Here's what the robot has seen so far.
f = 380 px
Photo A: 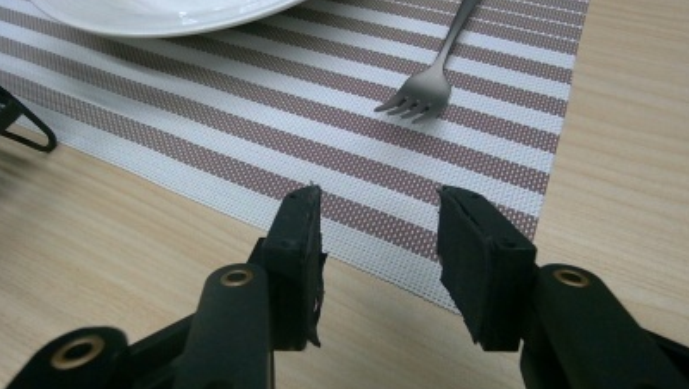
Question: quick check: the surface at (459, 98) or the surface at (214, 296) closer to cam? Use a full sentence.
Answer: Out of the surface at (459, 98) and the surface at (214, 296), closest to the camera is the surface at (214, 296).

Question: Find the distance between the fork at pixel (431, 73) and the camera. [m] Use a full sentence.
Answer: The camera sees the fork at pixel (431, 73) at a depth of 0.189m.

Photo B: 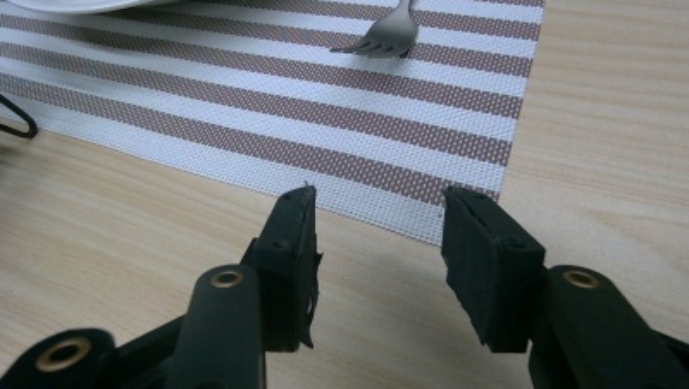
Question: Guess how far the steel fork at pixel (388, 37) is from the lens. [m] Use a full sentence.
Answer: From the lens, the steel fork at pixel (388, 37) is about 0.175m away.

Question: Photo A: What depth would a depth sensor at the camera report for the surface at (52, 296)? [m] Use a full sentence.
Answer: Relative to the camera, the surface at (52, 296) sits at a depth of 0.147m.

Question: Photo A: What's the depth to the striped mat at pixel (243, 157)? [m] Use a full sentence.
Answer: Along the camera's viewing axis, the striped mat at pixel (243, 157) is 0.174m out.

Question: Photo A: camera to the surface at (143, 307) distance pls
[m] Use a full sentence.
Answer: In camera coordinates, the surface at (143, 307) has a depth of 0.142m.

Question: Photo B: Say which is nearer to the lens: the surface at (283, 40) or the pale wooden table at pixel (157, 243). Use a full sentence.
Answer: Between the surface at (283, 40) and the pale wooden table at pixel (157, 243), the one more in the foreground is the pale wooden table at pixel (157, 243).

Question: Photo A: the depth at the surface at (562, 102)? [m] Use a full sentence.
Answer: The distance between the lens and the surface at (562, 102) is 0.177m.

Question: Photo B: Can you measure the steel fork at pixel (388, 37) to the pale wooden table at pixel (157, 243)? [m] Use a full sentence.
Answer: From the steel fork at pixel (388, 37) to the pale wooden table at pixel (157, 243) it is 0.136m.

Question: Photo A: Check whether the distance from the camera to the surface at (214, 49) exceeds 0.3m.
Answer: no

